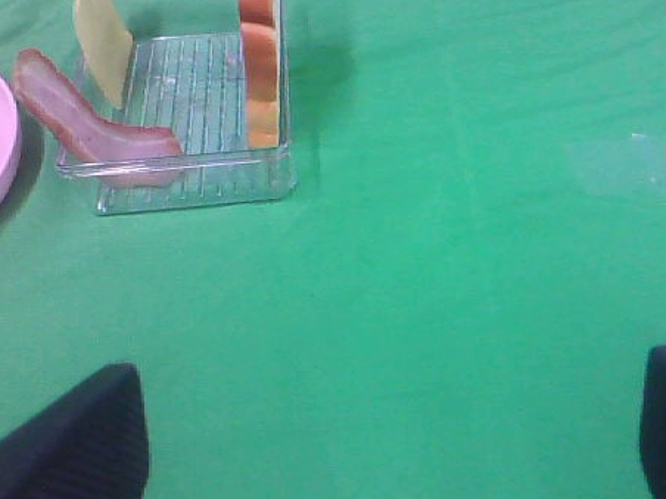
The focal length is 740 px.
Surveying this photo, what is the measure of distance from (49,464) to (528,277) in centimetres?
35.1

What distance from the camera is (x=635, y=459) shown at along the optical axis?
0.346 metres

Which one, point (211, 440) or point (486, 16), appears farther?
point (486, 16)

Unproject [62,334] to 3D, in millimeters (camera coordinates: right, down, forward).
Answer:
(-144, 45, 411)

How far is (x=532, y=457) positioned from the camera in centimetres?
35.1

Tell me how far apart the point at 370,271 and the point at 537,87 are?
195 millimetres

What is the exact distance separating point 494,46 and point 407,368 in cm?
27.5

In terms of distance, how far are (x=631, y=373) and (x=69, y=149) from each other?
1.106 feet

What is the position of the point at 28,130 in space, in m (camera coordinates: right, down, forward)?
(-0.202, -0.080, 0.507)

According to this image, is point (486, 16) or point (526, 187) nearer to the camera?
point (526, 187)

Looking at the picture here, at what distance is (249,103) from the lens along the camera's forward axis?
0.454 meters

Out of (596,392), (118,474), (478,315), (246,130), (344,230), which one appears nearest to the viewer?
(118,474)

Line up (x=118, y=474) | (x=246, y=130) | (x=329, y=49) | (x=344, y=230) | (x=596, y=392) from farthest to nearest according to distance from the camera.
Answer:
(x=329, y=49) > (x=246, y=130) > (x=344, y=230) > (x=596, y=392) > (x=118, y=474)

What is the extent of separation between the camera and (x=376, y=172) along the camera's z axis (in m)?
0.468

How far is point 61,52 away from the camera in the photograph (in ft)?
1.837

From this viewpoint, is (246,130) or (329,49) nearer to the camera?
(246,130)

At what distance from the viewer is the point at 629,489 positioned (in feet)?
1.111

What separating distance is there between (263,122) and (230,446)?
200mm

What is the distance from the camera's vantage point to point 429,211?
1.463ft

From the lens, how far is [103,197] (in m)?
0.466

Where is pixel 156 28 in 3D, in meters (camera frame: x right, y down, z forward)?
(-0.134, -0.170, 0.571)

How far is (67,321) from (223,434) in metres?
0.114

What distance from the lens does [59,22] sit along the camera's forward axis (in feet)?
1.907
